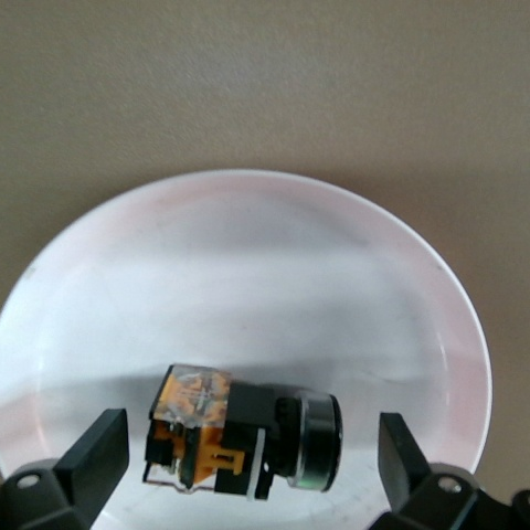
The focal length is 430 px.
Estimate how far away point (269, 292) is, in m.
0.16
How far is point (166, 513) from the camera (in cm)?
18.8
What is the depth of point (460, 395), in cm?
16.7
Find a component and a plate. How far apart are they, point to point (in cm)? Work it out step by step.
Component: at (224, 435), depth ≈ 14.2 cm
Plate: at (266, 276), depth ≈ 16.2 cm
Gap in the image plane ≈ 5.4 cm
Depth gap = 16.2 - 14.2 = 2.0 cm
Straight-line distance = sqrt(gap in the image plane^2 + depth gap^2) = sqrt(5.4^2 + 2.0^2) = 5.8 cm
